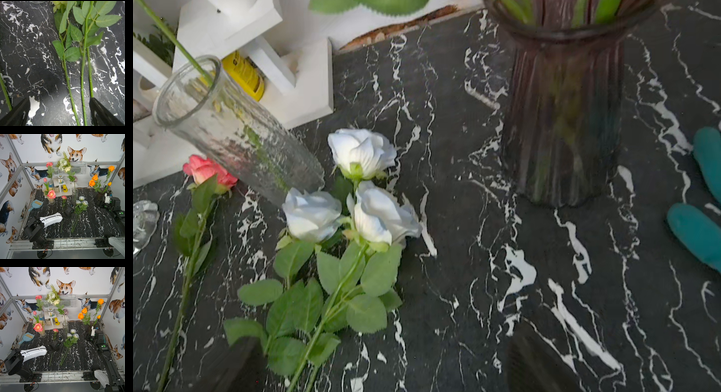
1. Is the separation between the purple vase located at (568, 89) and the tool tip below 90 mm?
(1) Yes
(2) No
2
